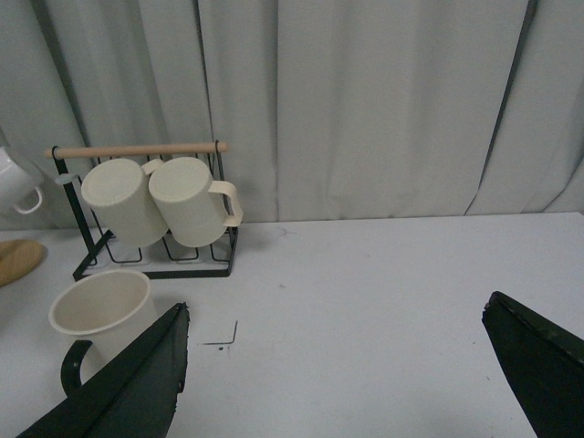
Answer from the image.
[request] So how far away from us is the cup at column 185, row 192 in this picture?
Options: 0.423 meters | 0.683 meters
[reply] 0.423 meters
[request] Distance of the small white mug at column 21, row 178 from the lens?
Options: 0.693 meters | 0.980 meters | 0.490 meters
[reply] 0.490 meters
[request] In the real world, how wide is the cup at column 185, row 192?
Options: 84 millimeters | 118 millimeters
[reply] 84 millimeters
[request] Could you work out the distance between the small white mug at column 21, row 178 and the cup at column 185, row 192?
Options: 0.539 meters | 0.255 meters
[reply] 0.255 meters
